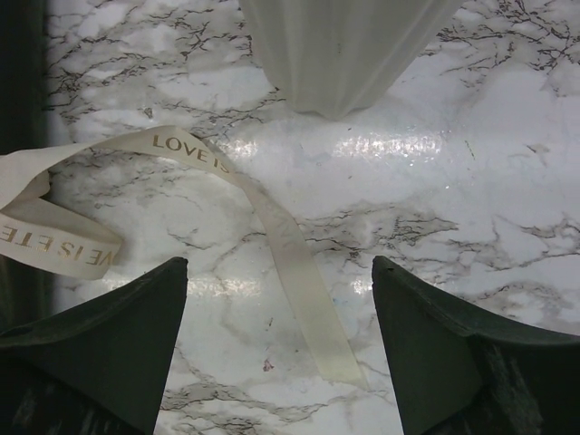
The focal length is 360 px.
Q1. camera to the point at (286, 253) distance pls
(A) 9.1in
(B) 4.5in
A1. A

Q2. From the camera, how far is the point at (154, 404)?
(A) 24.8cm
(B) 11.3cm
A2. B

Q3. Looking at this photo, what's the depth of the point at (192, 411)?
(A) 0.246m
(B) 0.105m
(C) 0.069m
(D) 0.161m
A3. A

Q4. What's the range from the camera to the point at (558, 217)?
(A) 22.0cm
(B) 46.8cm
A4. A

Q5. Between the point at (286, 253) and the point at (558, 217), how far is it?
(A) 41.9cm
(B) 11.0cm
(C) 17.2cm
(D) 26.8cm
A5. C

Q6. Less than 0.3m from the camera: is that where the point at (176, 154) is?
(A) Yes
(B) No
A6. A

